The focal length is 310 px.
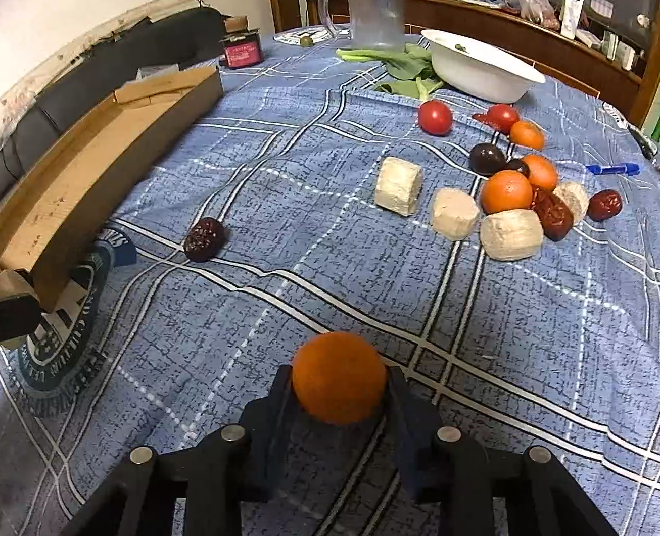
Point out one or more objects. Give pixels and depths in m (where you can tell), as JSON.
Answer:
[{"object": "blue plaid table", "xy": [519, 350], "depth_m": 0.124}, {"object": "clear glass mug", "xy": [372, 1]}, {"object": "white bowl", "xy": [483, 72], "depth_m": 0.238}, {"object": "dark jar", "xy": [241, 49], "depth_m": 0.368}]

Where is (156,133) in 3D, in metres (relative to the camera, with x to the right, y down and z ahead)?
(-0.155, -0.123, 0.228)

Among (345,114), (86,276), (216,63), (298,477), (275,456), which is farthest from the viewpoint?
(216,63)

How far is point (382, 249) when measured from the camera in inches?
6.36

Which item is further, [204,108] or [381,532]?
[204,108]

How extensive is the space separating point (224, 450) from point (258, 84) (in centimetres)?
38.8

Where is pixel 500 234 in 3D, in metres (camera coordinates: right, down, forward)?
(0.089, -0.019, 0.145)

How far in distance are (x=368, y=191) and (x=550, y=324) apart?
0.13 m

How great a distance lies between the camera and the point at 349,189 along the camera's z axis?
19.1 centimetres

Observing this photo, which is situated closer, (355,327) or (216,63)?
(355,327)

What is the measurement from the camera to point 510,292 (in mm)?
143

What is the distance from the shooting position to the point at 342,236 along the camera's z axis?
168 mm

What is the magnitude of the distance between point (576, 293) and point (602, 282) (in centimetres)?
2.6

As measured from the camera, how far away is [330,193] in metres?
0.19

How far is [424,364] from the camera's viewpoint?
0.12 metres

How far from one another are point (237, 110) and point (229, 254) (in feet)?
0.67

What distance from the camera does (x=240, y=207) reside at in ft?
0.62

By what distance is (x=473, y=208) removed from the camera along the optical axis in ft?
0.52
